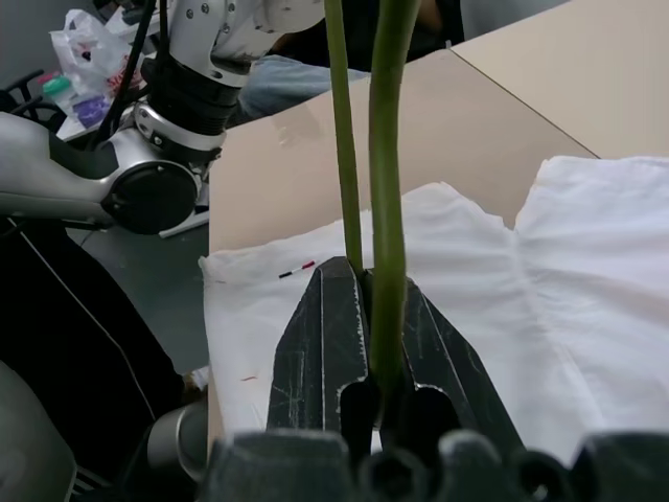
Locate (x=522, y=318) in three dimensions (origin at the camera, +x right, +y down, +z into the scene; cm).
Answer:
(12.9, 4.6, 27.7)

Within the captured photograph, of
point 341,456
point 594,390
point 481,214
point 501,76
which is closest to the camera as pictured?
point 341,456

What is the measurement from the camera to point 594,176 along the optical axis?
0.34 m

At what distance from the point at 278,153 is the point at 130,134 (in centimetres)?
26.3

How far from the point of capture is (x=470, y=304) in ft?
0.97

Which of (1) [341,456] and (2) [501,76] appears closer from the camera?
(1) [341,456]

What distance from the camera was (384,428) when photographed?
6.5 centimetres

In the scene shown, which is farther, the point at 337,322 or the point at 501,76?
the point at 501,76

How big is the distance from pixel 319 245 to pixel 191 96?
0.553 feet

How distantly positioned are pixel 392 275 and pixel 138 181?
0.906 feet

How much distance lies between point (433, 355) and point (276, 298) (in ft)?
0.97

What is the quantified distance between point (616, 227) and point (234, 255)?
0.32 metres

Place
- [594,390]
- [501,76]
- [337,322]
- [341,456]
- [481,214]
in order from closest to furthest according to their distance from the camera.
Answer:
[341,456] < [337,322] < [594,390] < [481,214] < [501,76]

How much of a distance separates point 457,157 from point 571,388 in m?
0.26

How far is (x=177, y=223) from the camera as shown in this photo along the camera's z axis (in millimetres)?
333

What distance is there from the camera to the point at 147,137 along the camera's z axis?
0.29 meters

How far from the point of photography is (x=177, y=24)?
256 mm

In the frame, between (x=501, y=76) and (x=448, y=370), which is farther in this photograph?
(x=501, y=76)

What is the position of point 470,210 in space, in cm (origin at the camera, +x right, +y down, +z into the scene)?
(12.2, -3.4, 35.7)

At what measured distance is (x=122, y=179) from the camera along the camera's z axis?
0.939 feet

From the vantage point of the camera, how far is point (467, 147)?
17.13 inches

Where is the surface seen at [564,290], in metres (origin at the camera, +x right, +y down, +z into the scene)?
(0.158, 0.027, 0.276)

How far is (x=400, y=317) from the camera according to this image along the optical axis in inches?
2.46
